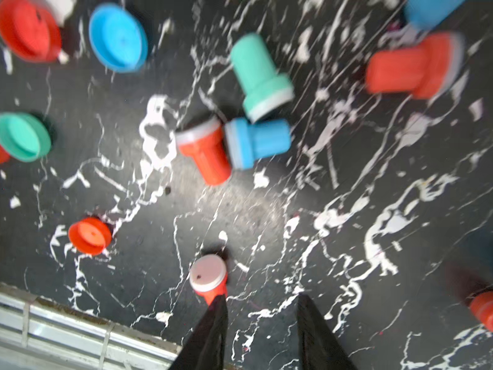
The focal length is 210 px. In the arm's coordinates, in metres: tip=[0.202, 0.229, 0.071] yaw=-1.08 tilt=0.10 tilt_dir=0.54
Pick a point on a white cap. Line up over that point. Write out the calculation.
White cap: at (207, 270)
Spot straight below the gripper: (265, 228)
Gap right in the image ≈ -0.041 m
Gap up in the image ≈ -0.024 m
Image right, in the arm's axes = (cos(yaw), sin(yaw)) = (cos(-1.08), sin(-1.08)) = (0.471, -0.882)
Image up, in the arm's axes = (-sin(yaw), cos(yaw)) = (0.882, 0.471)
Move = gap right × image right + gap up × image up = -0.041 × (0.471, -0.882) + (-0.024) × (0.882, 0.471) = (-0.040, 0.025) m
Goal = tip + move = (0.202, 0.229) + (-0.040, 0.025) = (0.162, 0.254) m
Length of the move = √((-0.040)² + 0.025²) = 0.047 m
Lined up before the move (within 0.02 m)? 0.047 ≥ 0.02, so no
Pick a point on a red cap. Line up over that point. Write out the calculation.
Red cap: at (90, 235)
Spot straight below the gripper: (265, 228)
Gap right in the image ≈ -0.134 m
Gap up in the image ≈ -0.008 m
Image right, in the arm's axes = (cos(yaw), sin(yaw)) = (cos(-1.08), sin(-1.08)) = (0.471, -0.882)
Image up, in the arm's axes = (-sin(yaw), cos(yaw)) = (0.882, 0.471)
Move = gap right × image right + gap up × image up = -0.134 × (0.471, -0.882) + (-0.008) × (0.882, 0.471) = (-0.070, 0.114) m
Goal = tip + move = (0.202, 0.229) + (-0.070, 0.114) = (0.132, 0.343) m
Length of the move = √((-0.070)² + 0.114²) = 0.134 m
Lined up before the move (within 0.02 m)? 0.134 ≥ 0.02, so no
